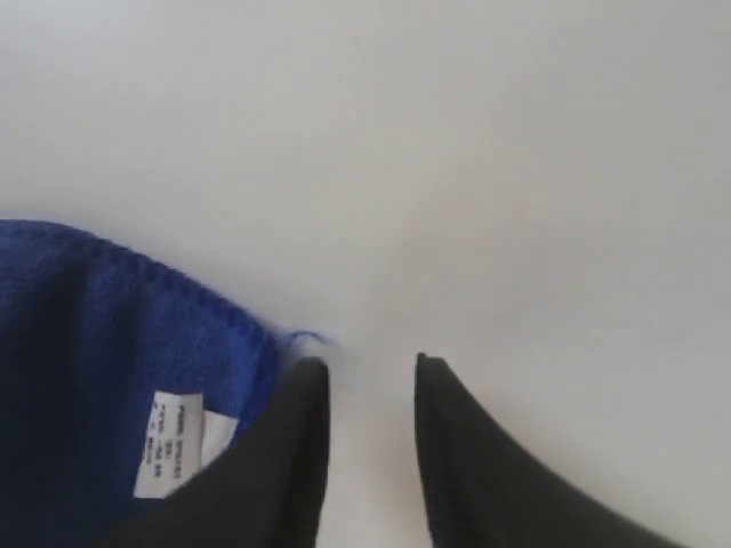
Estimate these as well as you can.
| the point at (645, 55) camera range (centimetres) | 14 |
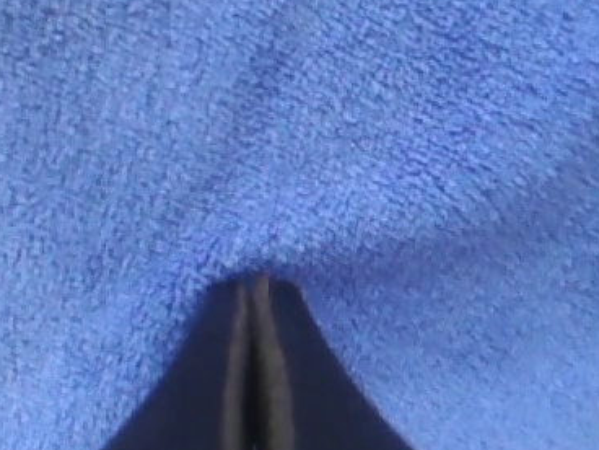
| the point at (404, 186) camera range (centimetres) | 11 |
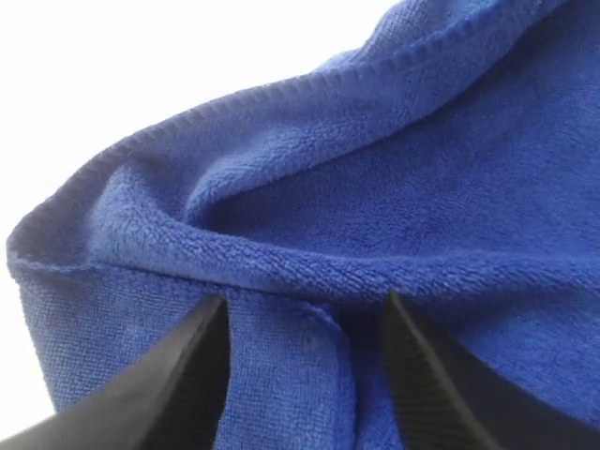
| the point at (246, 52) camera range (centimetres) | 19 |
